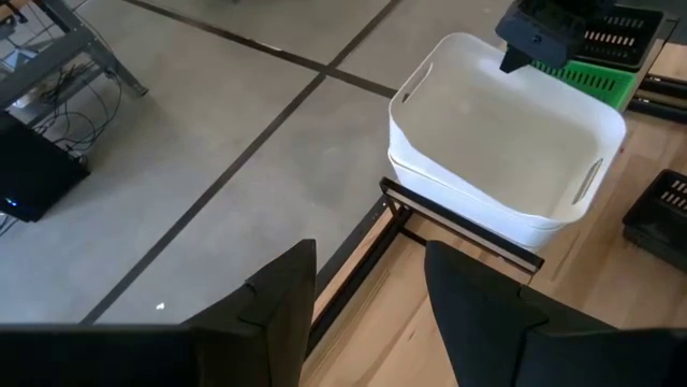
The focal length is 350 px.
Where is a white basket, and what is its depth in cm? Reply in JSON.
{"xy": [526, 146], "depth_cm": 38.6}
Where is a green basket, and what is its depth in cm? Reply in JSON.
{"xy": [604, 82], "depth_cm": 44.9}
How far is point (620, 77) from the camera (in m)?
0.43
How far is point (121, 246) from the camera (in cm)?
197.3
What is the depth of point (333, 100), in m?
2.17
